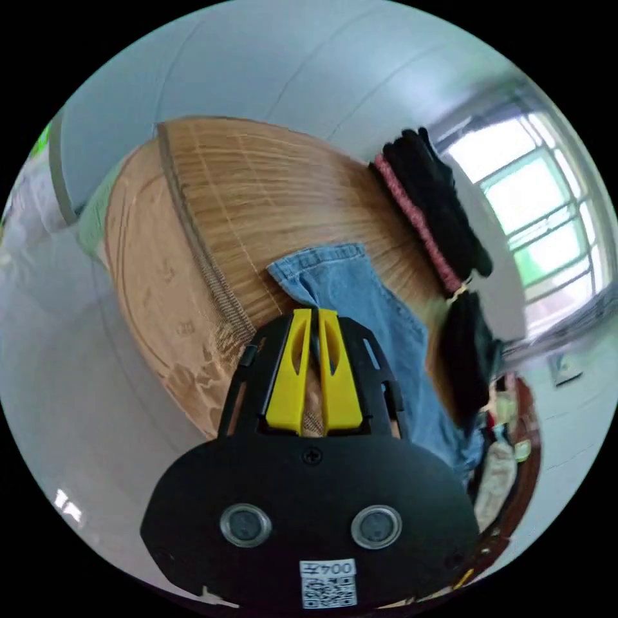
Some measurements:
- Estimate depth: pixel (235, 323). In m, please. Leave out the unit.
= 0.185
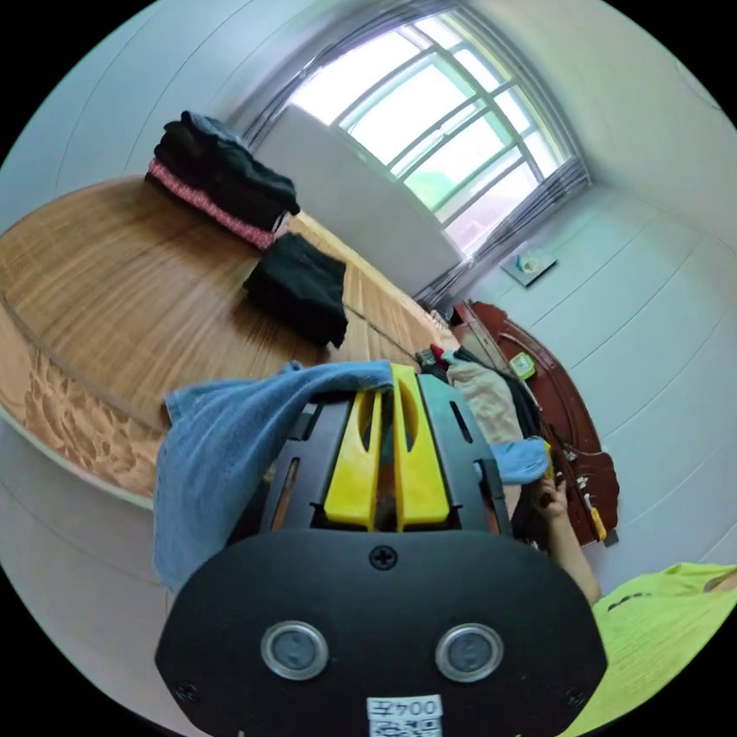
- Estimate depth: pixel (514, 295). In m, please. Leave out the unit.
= 2.680
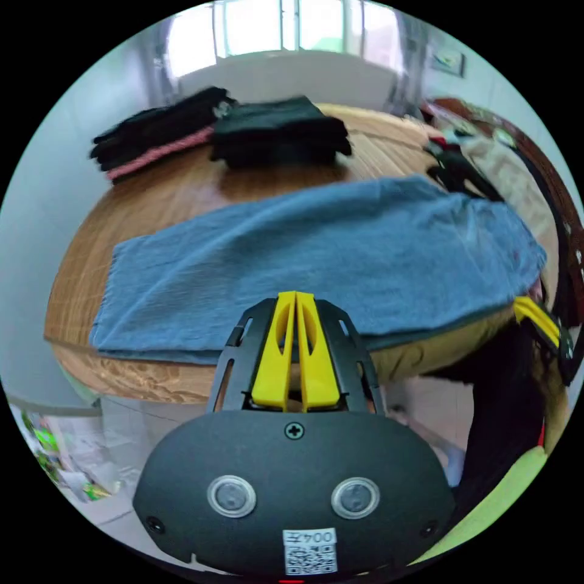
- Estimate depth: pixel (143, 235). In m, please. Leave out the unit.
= 0.274
